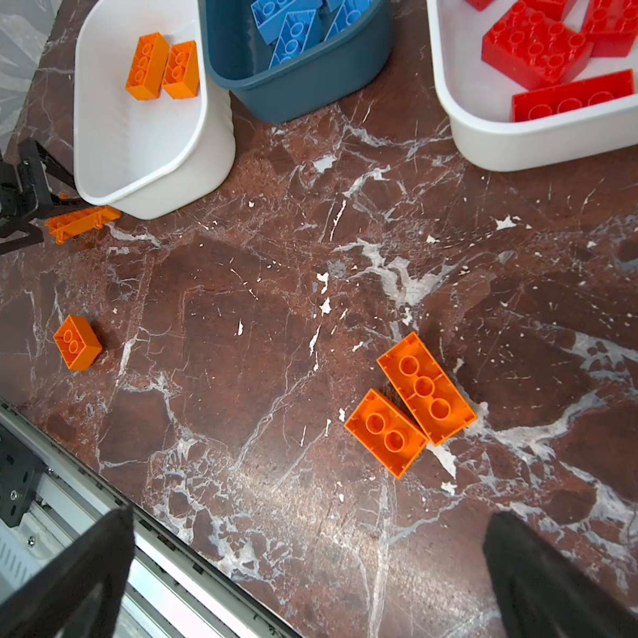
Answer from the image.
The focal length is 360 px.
Which side of the blue brick seen at x=273, y=21 needs a block so the orange brick seen at x=439, y=408 can't slide sideways into it, left or right, from the camera's view?
Right
Scanning the camera image from right to left, does the orange brick seen at x=439, y=408 show up earlier than the gripper?
Yes
Would the lens need a shorter focus distance for the blue brick seen at x=273, y=21 than for the orange brick seen at x=439, y=408?
No
Under the convention that brightness falls off with distance from the lens in a depth image, which object shows up more dimly, the orange brick seen at x=439, y=408 or the blue brick seen at x=273, y=21?
The blue brick
